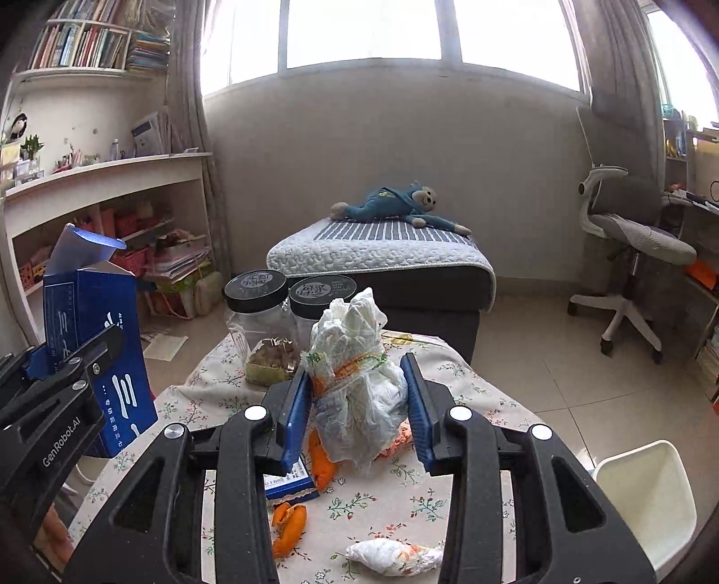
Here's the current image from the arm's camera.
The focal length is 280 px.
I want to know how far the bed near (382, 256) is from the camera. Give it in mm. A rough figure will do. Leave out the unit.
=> 627
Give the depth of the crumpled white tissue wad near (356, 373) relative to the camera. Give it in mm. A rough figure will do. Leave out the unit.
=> 93
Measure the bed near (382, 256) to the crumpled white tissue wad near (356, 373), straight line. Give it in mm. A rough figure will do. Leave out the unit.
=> 549
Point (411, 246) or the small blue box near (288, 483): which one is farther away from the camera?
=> point (411, 246)
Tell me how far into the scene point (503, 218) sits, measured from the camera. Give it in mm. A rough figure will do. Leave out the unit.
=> 1107
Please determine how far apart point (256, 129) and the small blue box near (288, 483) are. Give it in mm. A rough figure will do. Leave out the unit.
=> 1342
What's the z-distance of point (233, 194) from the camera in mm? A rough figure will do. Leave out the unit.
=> 1220
